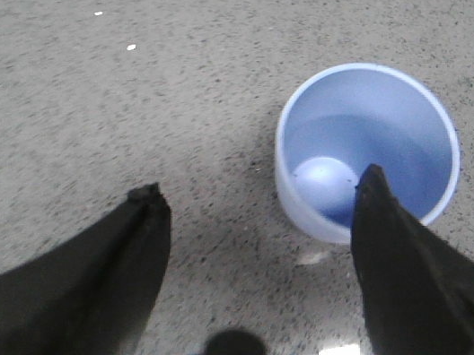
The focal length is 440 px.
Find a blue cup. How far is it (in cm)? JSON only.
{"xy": [367, 148], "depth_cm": 26.5}
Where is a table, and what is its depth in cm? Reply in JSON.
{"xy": [117, 85], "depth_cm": 30.8}
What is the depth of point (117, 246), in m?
0.08
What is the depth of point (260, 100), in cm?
30.9
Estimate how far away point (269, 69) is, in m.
0.32
